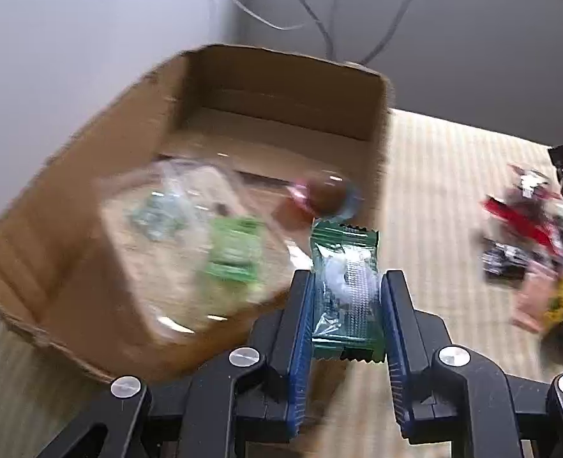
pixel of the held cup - Not in view
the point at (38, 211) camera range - 184 mm
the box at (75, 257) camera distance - 217 mm
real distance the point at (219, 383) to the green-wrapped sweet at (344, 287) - 56 mm
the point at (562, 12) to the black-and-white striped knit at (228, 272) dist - Not in the image
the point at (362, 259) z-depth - 127 mm
